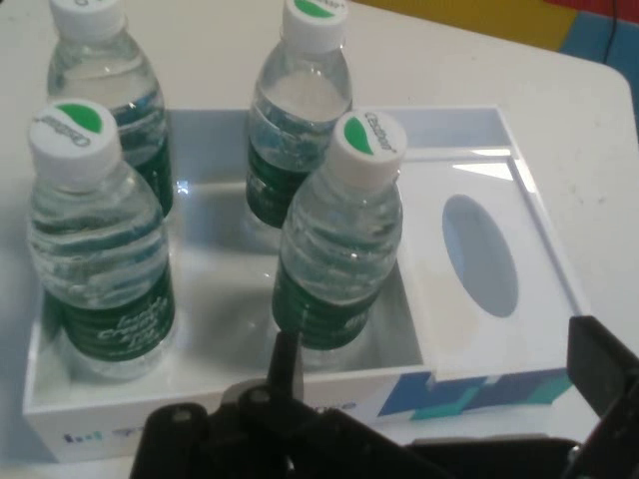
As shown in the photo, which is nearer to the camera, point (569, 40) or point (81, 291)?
point (81, 291)

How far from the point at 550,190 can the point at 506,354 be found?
23.0 centimetres

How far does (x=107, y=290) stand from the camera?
0.913 feet

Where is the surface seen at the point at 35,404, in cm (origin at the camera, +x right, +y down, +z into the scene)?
(-13.1, 7.7, 28.1)

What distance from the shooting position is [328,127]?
13.16 inches

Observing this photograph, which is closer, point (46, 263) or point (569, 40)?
point (46, 263)

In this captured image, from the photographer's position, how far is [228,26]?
580mm

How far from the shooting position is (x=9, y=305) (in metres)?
0.38

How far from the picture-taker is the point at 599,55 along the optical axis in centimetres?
92.6

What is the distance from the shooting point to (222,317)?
1.312ft

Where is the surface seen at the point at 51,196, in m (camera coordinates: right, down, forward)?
(-0.106, -0.017, 0.240)

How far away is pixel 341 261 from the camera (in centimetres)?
28.6

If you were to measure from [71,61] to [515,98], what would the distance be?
423 millimetres

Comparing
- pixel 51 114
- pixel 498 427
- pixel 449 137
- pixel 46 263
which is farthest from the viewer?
pixel 449 137

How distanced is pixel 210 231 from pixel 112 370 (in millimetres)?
128

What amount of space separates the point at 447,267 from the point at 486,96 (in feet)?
0.91

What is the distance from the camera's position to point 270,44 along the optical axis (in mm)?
574

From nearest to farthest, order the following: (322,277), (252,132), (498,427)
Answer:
(322,277) < (252,132) < (498,427)

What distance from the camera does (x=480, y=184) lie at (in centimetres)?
40.3

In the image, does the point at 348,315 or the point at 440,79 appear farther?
the point at 440,79

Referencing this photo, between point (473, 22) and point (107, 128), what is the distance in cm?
79.9

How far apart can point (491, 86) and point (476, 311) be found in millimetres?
315

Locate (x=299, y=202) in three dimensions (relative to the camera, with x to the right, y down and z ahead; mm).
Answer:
(-10, -18, 289)
